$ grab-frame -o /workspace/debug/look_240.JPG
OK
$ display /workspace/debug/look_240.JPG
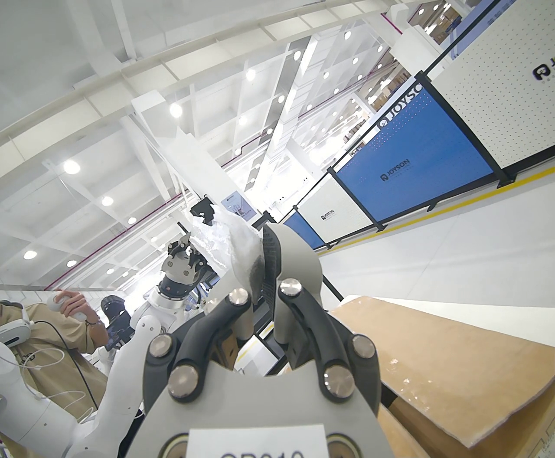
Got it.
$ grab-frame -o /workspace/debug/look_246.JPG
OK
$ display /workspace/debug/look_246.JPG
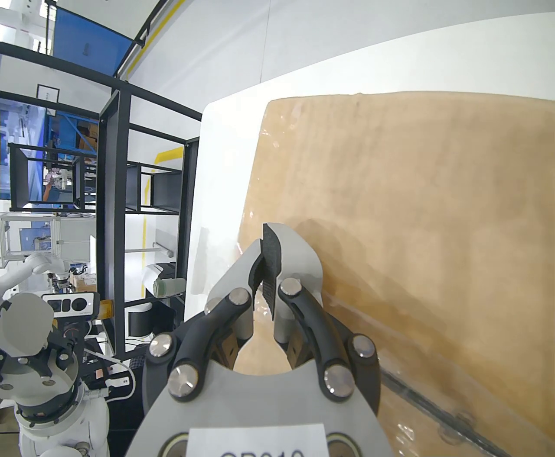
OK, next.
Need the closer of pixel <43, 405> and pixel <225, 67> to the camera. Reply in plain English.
That would be pixel <43, 405>.
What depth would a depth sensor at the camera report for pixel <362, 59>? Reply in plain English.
Somewhere near 0.25 meters.
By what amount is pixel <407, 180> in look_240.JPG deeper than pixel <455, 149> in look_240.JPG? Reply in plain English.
The gap is 0.47 meters.
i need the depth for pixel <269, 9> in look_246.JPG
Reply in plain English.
That's 1.16 meters.
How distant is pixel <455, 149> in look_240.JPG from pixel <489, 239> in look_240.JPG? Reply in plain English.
Around 0.92 meters.
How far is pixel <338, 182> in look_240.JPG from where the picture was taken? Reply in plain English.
Approximately 2.84 meters.
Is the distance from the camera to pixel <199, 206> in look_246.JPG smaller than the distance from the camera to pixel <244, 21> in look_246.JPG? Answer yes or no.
Yes
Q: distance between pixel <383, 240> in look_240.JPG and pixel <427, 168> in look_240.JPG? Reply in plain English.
It comes to 0.95 meters.
